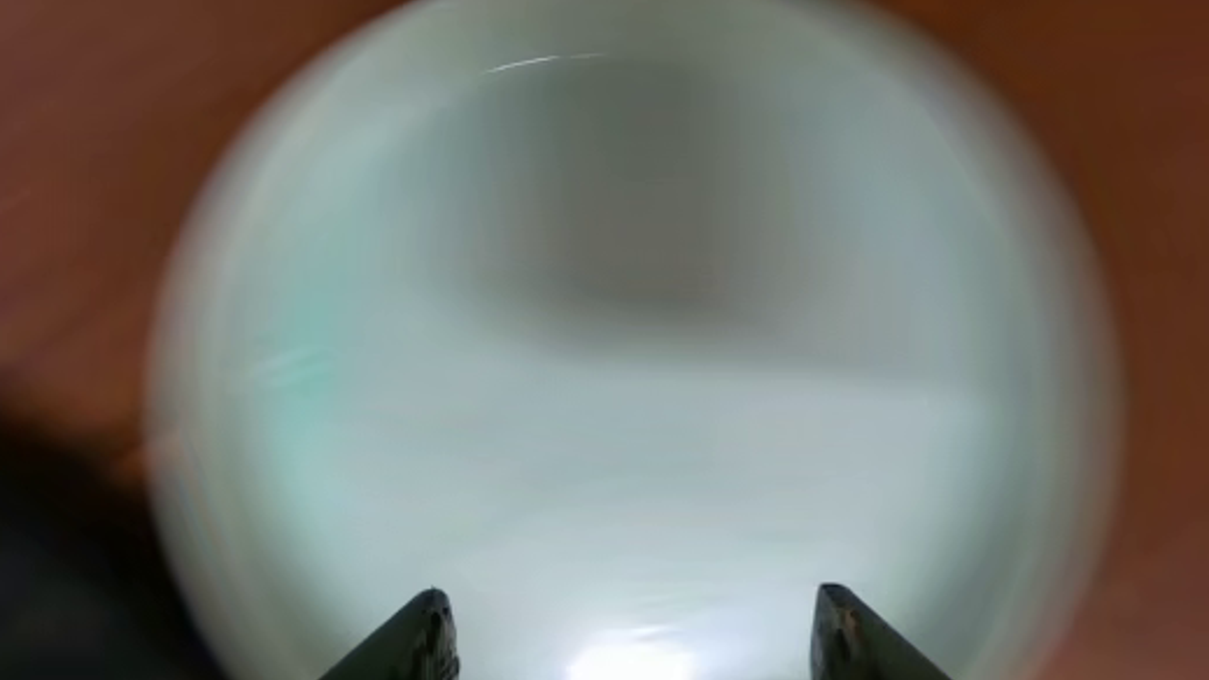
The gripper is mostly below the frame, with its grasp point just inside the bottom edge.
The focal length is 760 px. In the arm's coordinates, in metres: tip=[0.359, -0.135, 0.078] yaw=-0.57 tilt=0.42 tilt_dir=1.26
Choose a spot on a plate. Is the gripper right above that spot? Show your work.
Plate: pixel (627, 357)
Where the gripper would land: (661, 516)
Error right in the picture ~ -0.007 m
Error up in the picture ~ 0.037 m
Picture right, in the arm's axes = (cos(yaw), sin(yaw)) = (cos(-0.57), sin(-0.57)) = (0.842, -0.540)
Picture up, in the arm's axes = (-sin(yaw), cos(yaw)) = (0.540, 0.842)
Move = error right * picture right + error up * picture up = -0.007 * (0.842, -0.540) + 0.037 * (0.540, 0.842) = (0.014, 0.035) m
Goal = tip + move = (0.359, -0.135) + (0.014, 0.035) = (0.373, -0.100) m
Length of the move = sqrt(0.014**2 + 0.035**2) = 0.038 m
Lined up (within 0.02 m)? 0.038 >= 0.02, so no
